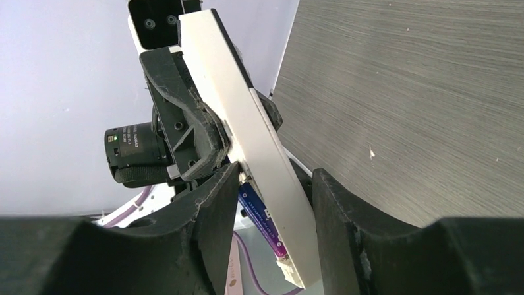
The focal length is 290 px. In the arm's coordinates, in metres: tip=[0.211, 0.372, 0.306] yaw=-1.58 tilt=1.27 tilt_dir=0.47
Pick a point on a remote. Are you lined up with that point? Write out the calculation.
Remote: pixel (254, 139)
Where the gripper would land if lowered vertically: (497, 175)
Offset right in the image: about 0.004 m
Offset up in the image: about 0.015 m
Image right, in the arm's axes = (cos(yaw), sin(yaw)) = (cos(-1.58), sin(-1.58)) = (-0.009, -1.000)
Image up, in the arm's axes = (-sin(yaw), cos(yaw)) = (1.000, -0.009)
Move = offset right * image right + offset up * image up = 0.004 * (-0.009, -1.000) + 0.015 * (1.000, -0.009) = (0.015, -0.004) m
New position = tip + move = (0.211, 0.372) + (0.015, -0.004) = (0.226, 0.368) m
Length of the move = sqrt(0.015^2 + (-0.004)^2) = 0.016 m
Lined up (within 0.02 m)? 0.016 < 0.02, so yes
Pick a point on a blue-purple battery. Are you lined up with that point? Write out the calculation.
Blue-purple battery: pixel (260, 219)
Where the gripper would land if lowered vertically: (497, 175)
Offset right in the image: about -0.001 m
Offset up in the image: about -0.024 m
Image right, in the arm's axes = (cos(yaw), sin(yaw)) = (cos(-1.58), sin(-1.58)) = (-0.009, -1.000)
Image up, in the arm's axes = (-sin(yaw), cos(yaw)) = (1.000, -0.009)
Move = offset right * image right + offset up * image up = -0.001 * (-0.009, -1.000) + (-0.024) * (1.000, -0.009) = (-0.024, 0.001) m
New position = tip + move = (0.211, 0.372) + (-0.024, 0.001) = (0.187, 0.373) m
Length of the move = sqrt((-0.024)^2 + 0.001^2) = 0.024 m
Lined up (within 0.02 m)? 0.024 >= 0.02, so no
